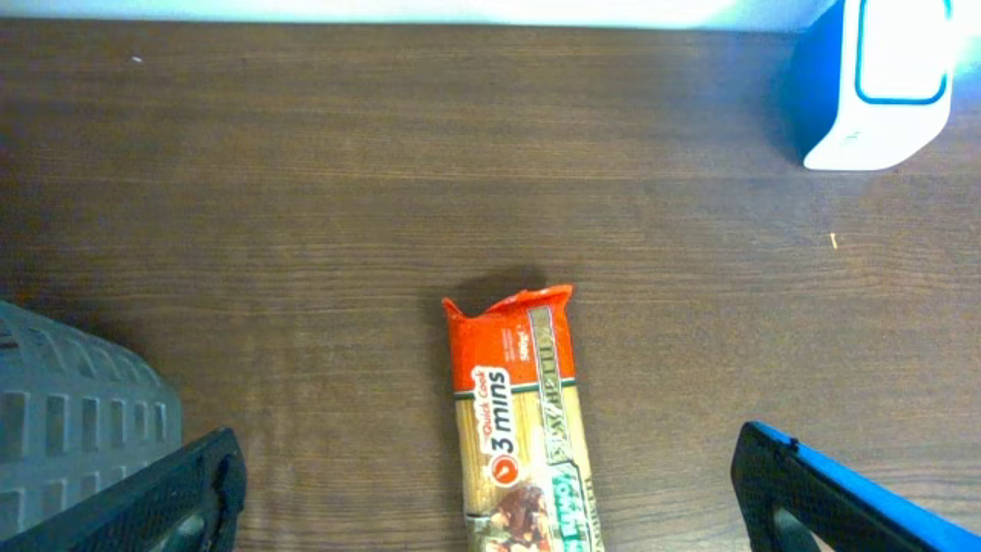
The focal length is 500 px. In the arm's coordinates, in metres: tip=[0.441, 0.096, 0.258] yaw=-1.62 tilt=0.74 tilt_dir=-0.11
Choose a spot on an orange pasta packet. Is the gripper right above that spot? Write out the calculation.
Orange pasta packet: at (529, 499)
Where the gripper would land: (468, 429)
Offset right in the image ≈ 0.039 m
Offset up in the image ≈ -0.041 m
Image right, in the arm's axes = (cos(yaw), sin(yaw)) = (cos(-1.62), sin(-1.62)) = (-0.049, -0.999)
Image up, in the arm's axes = (-sin(yaw), cos(yaw)) = (0.999, -0.049)
Move = offset right × image right + offset up × image up = 0.039 × (-0.049, -0.999) + (-0.041) × (0.999, -0.049) = (-0.043, -0.037) m
New position = tip + move = (0.441, 0.096) + (-0.043, -0.037) = (0.398, 0.059) m
Distance to move = √((-0.043)² + (-0.037)²) = 0.057 m
Lined up (within 0.02 m)? 0.057 ≥ 0.02, so no
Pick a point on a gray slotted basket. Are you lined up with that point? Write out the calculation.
Gray slotted basket: at (89, 407)
Where the gripper would land: (468, 429)
Offset right in the image ≈ -0.181 m
Offset up in the image ≈ 0.009 m
Image right, in the arm's axes = (cos(yaw), sin(yaw)) = (cos(-1.62), sin(-1.62)) = (-0.049, -0.999)
Image up, in the arm's axes = (-sin(yaw), cos(yaw)) = (0.999, -0.049)
Move = offset right × image right + offset up × image up = -0.181 × (-0.049, -0.999) + 0.009 × (0.999, -0.049) = (0.018, 0.180) m
New position = tip + move = (0.441, 0.096) + (0.018, 0.180) = (0.459, 0.276) m
Distance to move = √(0.018² + 0.180²) = 0.181 m
Lined up (within 0.02 m)? 0.181 ≥ 0.02, so no
